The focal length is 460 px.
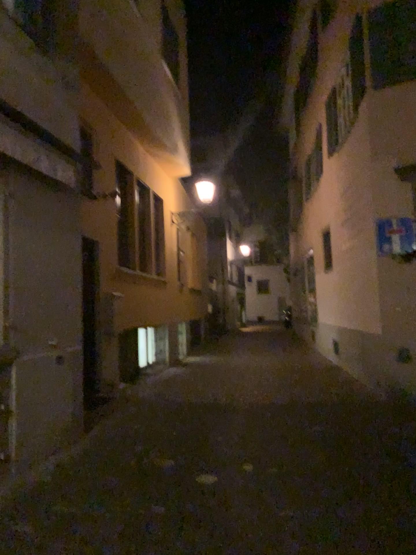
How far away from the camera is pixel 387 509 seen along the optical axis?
3.23 meters

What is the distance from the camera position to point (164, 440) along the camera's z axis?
15.9 ft

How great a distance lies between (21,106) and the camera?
4.29 m

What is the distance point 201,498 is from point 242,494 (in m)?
0.33

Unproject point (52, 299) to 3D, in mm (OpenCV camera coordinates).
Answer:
(-1596, 285, 4684)

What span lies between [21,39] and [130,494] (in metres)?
4.18

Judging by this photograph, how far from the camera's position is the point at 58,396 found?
4.64 metres

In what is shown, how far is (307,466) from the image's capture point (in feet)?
13.3

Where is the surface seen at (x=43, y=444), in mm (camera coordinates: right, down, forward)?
(-1541, 1627, 4285)

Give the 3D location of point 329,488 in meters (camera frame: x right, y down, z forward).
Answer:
(0.97, 1.71, 3.60)

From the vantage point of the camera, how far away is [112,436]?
495 centimetres

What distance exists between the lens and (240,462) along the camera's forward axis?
4.21 meters

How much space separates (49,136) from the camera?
4.45m

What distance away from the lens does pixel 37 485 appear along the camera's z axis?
3.64 metres
